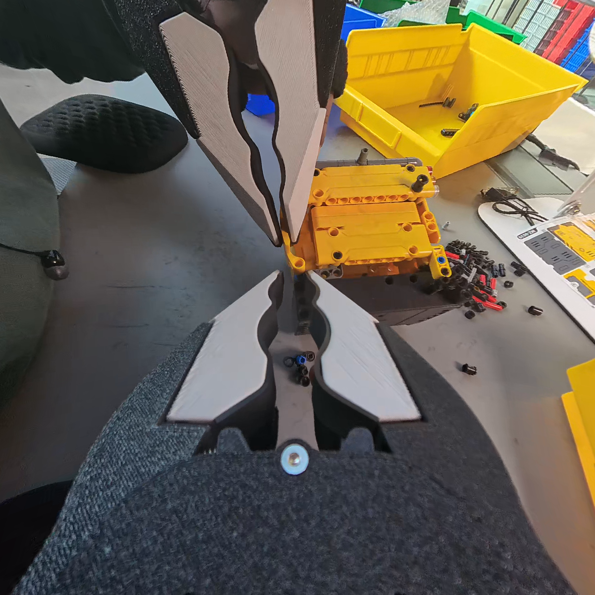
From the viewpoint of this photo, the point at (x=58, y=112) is 12 in away.
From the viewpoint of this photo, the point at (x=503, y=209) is 13 in away.
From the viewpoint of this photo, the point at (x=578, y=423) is 7 in away.
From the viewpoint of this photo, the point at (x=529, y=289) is 10 in away.
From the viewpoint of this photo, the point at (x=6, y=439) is 6 in away.
